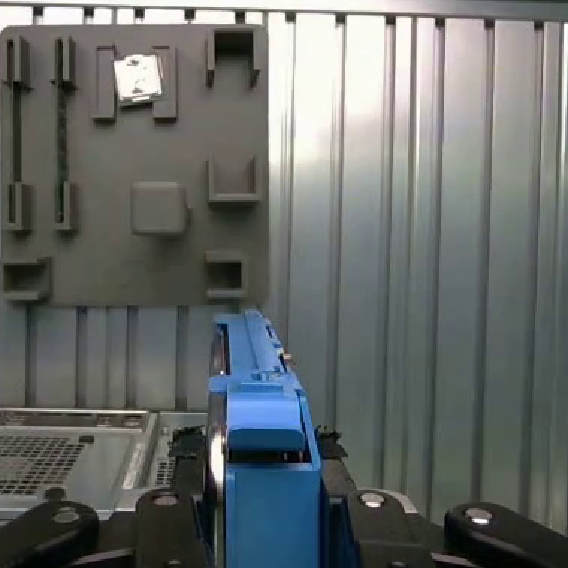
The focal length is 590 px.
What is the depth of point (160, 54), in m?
0.445
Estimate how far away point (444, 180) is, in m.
0.465
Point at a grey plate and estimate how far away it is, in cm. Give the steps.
Location: (135, 160)
Edge pixels: (136, 24), (136, 305)
Size in pixels = 305 − 24 = 281 px
Actual size ≈ 21.6 cm
Depth = focal length × actual size ÷ size in pixels = 590 × 21.6 ÷ 281 = 45.4 cm
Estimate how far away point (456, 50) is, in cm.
46.4
